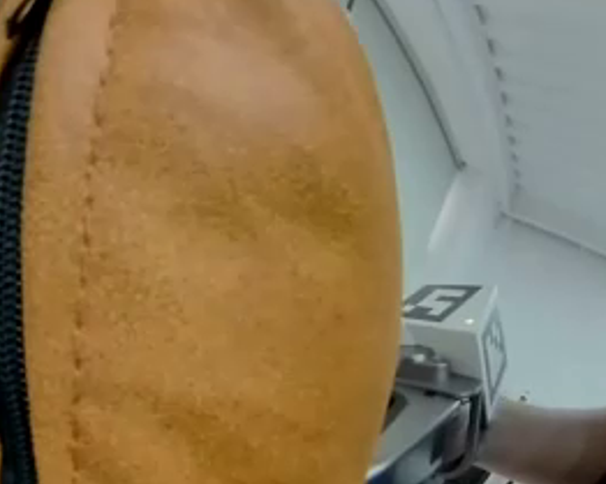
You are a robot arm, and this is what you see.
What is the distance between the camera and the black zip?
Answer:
approximately 35mm
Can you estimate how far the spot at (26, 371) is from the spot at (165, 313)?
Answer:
approximately 22mm
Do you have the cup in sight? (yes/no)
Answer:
no
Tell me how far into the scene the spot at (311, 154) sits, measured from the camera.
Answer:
approximately 65mm
